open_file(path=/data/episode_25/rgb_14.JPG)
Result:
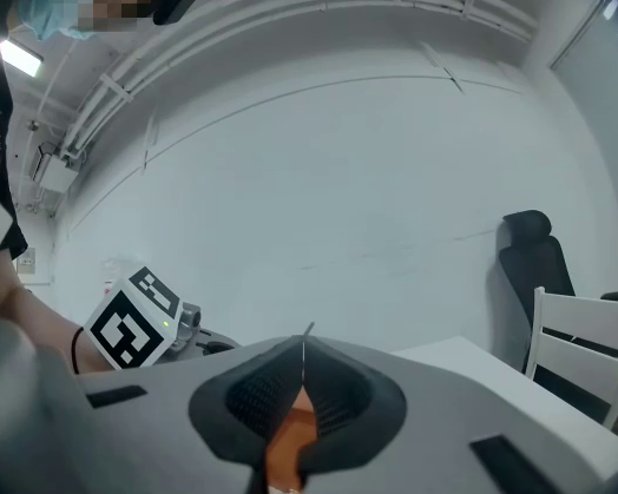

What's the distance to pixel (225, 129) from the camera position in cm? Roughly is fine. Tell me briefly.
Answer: The depth of pixel (225, 129) is 99cm.
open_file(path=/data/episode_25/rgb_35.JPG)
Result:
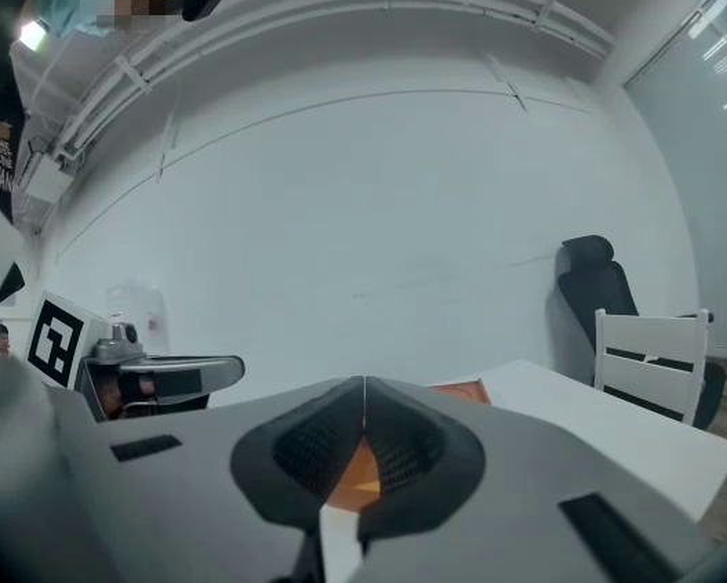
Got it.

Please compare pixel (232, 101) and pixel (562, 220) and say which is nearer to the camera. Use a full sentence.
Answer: Of pixel (562, 220) and pixel (232, 101), the one nearer the lens is pixel (562, 220).
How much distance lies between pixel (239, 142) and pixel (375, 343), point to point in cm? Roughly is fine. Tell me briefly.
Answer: The real-world distance between pixel (239, 142) and pixel (375, 343) is approximately 133cm.
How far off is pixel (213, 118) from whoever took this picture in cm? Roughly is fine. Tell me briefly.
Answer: The picture puts pixel (213, 118) at a depth of 98cm.
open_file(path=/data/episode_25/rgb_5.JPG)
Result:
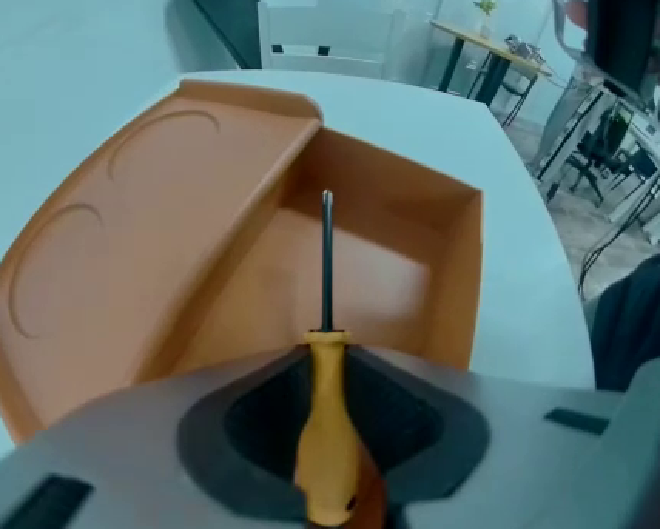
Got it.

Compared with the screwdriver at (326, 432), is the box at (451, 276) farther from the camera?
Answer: Yes.
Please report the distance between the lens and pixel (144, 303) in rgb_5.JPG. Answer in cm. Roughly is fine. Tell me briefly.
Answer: Pixel (144, 303) in rgb_5.JPG lies at roughly 8cm from the camera.
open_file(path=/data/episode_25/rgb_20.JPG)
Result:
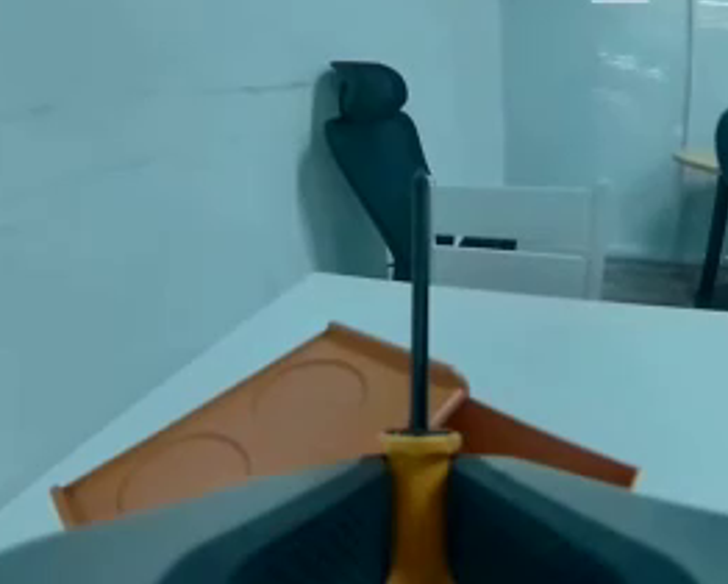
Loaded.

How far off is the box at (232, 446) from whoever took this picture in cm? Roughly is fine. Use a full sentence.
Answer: The z-distance from the camera to the box at (232, 446) is 27cm.
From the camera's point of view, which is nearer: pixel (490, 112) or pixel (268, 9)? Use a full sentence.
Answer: Looking at pixel (490, 112) and pixel (268, 9), what sits nearer the lens is pixel (268, 9).
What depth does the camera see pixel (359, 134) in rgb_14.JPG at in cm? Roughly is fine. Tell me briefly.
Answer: From the lens, pixel (359, 134) in rgb_14.JPG is about 83cm away.
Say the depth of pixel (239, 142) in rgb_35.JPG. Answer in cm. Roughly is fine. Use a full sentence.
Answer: Looking through the camera, pixel (239, 142) in rgb_35.JPG is about 94cm away.
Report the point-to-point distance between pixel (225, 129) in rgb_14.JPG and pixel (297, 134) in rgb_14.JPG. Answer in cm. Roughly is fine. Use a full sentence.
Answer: Between pixel (225, 129) in rgb_14.JPG and pixel (297, 134) in rgb_14.JPG, the distance is 52cm.
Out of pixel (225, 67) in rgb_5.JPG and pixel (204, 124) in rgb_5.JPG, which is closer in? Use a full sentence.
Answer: Comparing pixel (225, 67) in rgb_5.JPG with pixel (204, 124) in rgb_5.JPG, the nearer to the camera is pixel (204, 124) in rgb_5.JPG.
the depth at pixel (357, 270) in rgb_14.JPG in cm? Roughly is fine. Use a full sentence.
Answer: Relative to the camera, pixel (357, 270) in rgb_14.JPG sits at a depth of 77cm.
